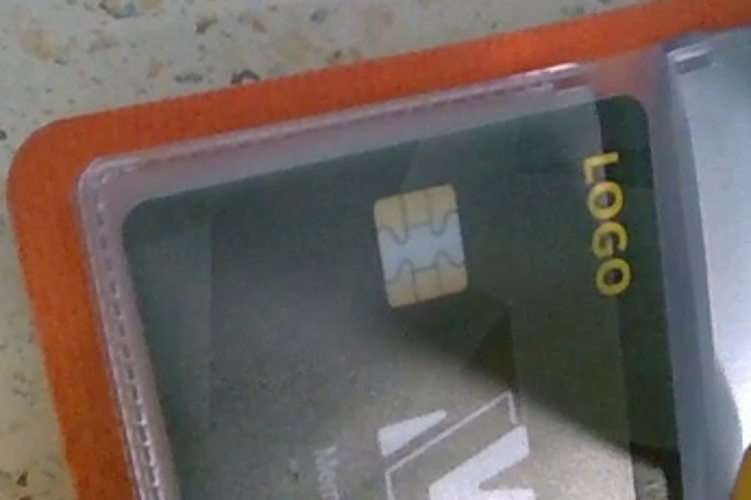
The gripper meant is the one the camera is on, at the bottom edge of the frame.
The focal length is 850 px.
Could you tell me how far to the left or right the black credit card is from the fingers? Use a full sentence.
=> Centering the tool tip on the black credit card calls for a sideways translation of 0.9 centimetres to the right.
which way in the cam pic up or down so the jaws face the black credit card
Use a full sentence.
=> To line up on the black credit card, the camera view shows the gripper should go up.
